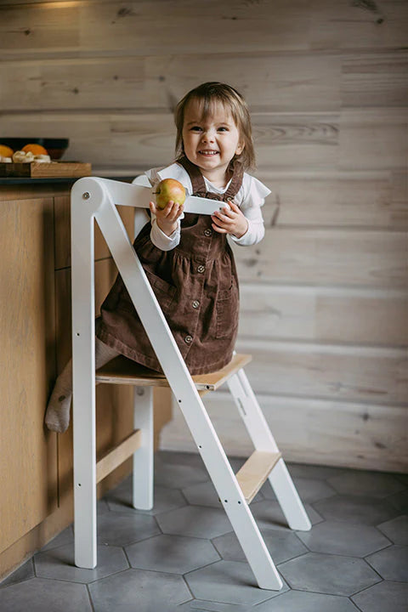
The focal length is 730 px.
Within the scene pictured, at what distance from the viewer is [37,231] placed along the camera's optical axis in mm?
1765

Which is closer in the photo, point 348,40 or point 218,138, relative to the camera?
point 218,138

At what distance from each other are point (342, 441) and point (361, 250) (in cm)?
68

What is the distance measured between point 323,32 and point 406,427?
4.47 ft

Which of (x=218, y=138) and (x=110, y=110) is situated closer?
(x=218, y=138)

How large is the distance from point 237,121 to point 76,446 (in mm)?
887

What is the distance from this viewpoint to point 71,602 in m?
1.69

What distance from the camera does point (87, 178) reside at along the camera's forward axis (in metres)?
1.68

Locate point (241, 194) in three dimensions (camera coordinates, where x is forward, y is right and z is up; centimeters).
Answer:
(184, 10, 28)

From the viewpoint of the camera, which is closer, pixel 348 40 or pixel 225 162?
pixel 225 162

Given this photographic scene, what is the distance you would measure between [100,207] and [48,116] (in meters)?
1.10

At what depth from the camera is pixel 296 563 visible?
1.90 metres

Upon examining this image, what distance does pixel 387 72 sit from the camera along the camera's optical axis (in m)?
2.38

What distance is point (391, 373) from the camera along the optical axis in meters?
2.52

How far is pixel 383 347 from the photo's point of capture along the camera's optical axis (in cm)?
252

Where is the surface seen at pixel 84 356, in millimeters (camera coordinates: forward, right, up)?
(1767, -289, -122)

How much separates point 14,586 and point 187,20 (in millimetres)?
1842

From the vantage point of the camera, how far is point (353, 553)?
1.96 m

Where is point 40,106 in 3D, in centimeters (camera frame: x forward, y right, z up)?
(264, -59, 72)

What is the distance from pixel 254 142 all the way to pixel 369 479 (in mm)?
1216

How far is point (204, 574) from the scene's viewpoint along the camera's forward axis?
1834mm
